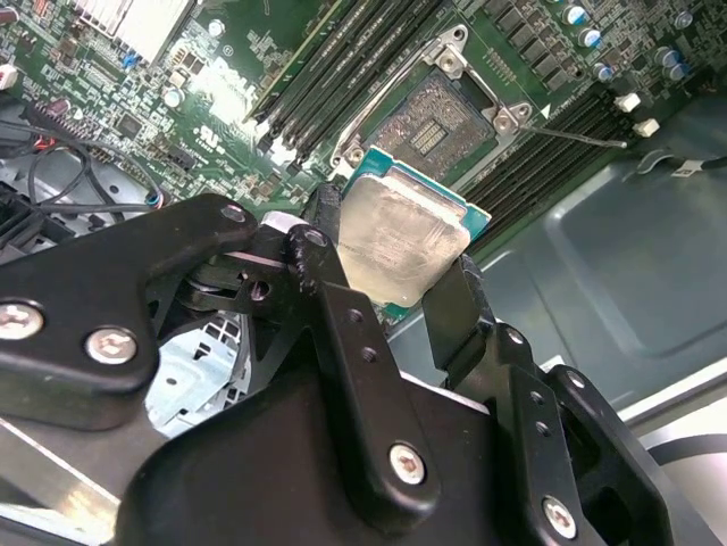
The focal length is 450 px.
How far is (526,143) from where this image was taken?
0.26 meters

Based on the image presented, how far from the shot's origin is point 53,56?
0.774 feet

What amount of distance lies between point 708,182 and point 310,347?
0.22 meters

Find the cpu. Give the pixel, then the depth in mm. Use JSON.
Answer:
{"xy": [400, 237], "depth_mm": 144}

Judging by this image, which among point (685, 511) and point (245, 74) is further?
point (245, 74)

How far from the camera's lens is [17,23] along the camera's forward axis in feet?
0.75

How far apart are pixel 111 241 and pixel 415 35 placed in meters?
0.20

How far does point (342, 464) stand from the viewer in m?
0.06

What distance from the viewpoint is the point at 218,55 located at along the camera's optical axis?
23.6 cm

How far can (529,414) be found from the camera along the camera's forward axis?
0.285 feet

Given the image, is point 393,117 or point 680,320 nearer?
point 680,320

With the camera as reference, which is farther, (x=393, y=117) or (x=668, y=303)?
(x=393, y=117)

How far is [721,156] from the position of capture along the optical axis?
8.43 inches

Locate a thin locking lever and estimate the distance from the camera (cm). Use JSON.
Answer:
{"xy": [581, 139], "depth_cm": 25.4}

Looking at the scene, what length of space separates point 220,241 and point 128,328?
0.04 m

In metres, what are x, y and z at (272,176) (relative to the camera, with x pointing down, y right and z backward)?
(-0.057, -0.054, -0.275)

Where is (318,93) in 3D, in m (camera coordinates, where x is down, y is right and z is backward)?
(-0.096, -0.023, -0.244)

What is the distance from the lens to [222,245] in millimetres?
96

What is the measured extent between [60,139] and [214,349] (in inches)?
5.90
